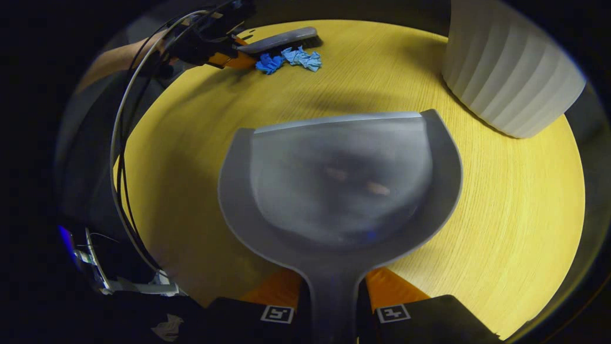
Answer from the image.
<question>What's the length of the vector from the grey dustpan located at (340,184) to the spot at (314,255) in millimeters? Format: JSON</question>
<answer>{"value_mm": 70}</answer>
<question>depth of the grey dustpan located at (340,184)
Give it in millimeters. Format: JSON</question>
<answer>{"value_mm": 158}</answer>
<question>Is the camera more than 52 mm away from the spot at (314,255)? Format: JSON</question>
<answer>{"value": true}</answer>
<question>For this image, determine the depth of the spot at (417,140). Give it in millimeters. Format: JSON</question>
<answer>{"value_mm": 149}</answer>
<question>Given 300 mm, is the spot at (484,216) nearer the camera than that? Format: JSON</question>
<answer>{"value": true}</answer>
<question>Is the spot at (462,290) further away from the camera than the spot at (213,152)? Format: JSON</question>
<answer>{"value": false}</answer>
